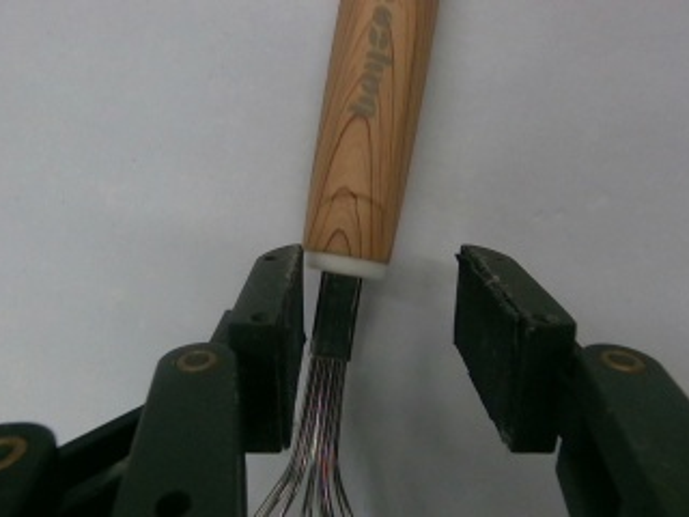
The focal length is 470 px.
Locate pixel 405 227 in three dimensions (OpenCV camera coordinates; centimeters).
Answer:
(1.6, -0.8, 12.1)

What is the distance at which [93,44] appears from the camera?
136mm

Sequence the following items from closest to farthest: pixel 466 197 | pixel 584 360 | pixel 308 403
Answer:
pixel 584 360 < pixel 308 403 < pixel 466 197

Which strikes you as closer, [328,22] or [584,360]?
[584,360]

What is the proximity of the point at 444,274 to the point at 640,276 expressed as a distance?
46 millimetres

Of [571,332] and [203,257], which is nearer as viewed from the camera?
[571,332]

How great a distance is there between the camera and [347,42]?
108 millimetres

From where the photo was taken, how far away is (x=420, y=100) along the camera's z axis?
0.11m

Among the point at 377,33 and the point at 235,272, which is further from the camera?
the point at 235,272

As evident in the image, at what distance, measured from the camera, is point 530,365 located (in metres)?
0.07

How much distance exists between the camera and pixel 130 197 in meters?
0.14

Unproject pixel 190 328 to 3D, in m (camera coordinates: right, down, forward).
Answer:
(-0.043, 0.020, 0.132)

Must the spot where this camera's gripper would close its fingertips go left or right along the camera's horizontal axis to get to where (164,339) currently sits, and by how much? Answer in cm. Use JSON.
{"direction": "left", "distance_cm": 6.0}

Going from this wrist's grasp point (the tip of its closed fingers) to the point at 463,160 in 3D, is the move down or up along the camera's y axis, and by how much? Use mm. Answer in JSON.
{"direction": "up", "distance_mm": 31}

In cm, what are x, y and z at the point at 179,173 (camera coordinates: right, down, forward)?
(-4.6, -2.4, 13.2)

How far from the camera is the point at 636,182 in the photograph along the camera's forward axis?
0.11 m

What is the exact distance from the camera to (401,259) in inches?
4.78

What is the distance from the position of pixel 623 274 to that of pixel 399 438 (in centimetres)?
6.9

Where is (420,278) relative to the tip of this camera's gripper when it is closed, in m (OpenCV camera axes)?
(0.011, -0.001, 0.008)

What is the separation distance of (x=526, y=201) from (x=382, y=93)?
0.146 feet

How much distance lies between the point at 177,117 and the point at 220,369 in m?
0.09

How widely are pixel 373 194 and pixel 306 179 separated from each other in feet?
0.09

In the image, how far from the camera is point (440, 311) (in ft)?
0.39

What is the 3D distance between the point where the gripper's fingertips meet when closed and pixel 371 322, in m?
0.01

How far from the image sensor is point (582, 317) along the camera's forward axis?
11.4 centimetres

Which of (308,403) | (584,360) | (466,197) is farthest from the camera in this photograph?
(466,197)
